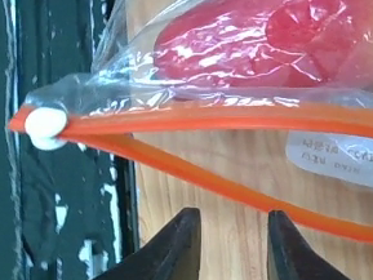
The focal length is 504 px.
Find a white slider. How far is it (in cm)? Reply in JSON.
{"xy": [46, 124], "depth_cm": 19.3}
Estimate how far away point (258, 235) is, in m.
0.26
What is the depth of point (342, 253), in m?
0.24
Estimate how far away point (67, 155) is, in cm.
29.3
